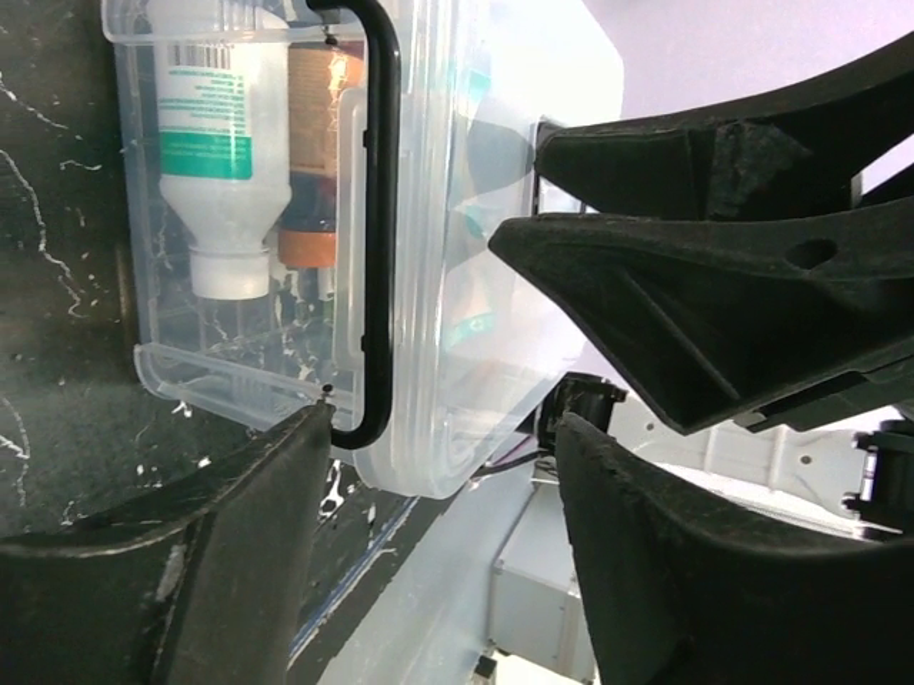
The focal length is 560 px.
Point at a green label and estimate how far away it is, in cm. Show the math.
Position in the image: (204, 156)
Opposite edges: (162, 153), (252, 158)
Apparent size = √((252 − 162)² + (158 − 153)²) = 90 px
Physical size ≈ 3.0 cm
Depth = focal length × physical size ÷ apparent size = 560 × 3.0 ÷ 90 = 18.7 cm
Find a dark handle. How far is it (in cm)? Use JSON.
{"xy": [382, 136], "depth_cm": 12.3}
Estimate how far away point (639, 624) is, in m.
0.079
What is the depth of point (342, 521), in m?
0.385
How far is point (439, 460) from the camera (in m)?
0.166
